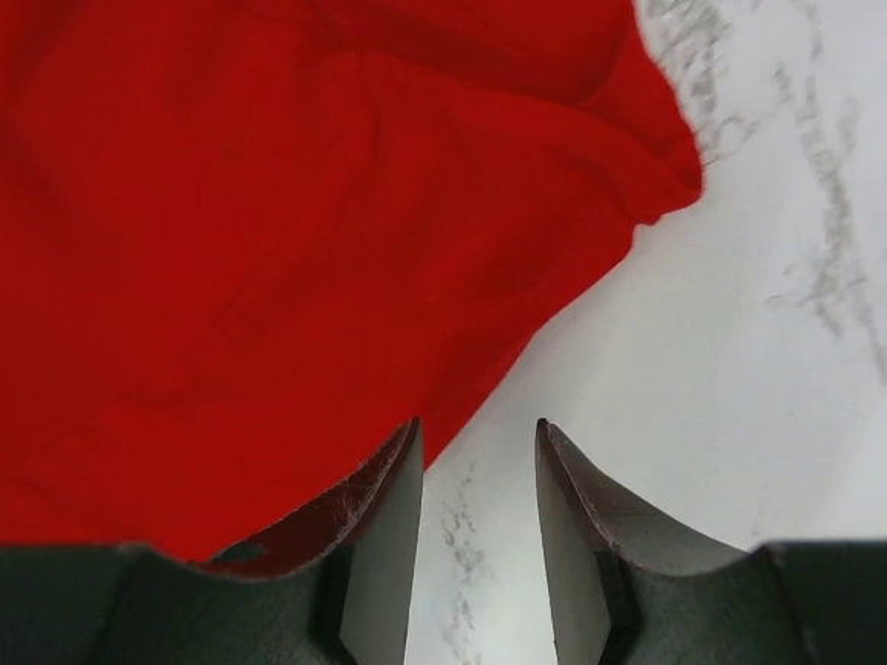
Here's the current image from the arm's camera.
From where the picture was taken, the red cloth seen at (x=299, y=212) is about 6.5 inches away.
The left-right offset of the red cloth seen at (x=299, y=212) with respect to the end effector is 2.0 inches to the left.
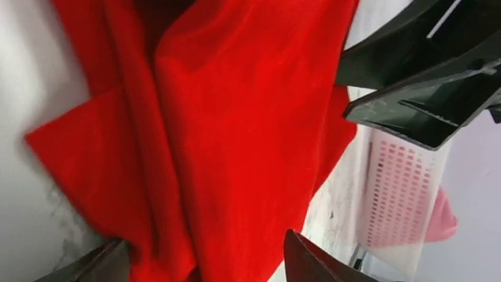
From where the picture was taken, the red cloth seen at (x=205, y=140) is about 5.4 inches away.
